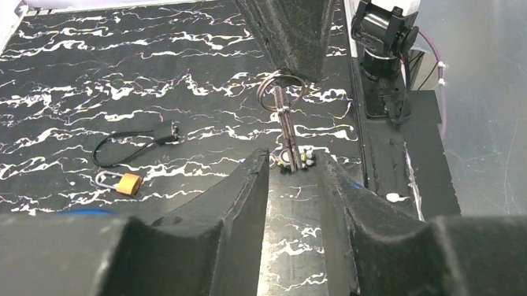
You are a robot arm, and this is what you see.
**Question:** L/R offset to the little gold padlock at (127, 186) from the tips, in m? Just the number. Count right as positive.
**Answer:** -0.248

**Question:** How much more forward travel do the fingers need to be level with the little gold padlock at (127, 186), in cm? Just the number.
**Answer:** 15.9

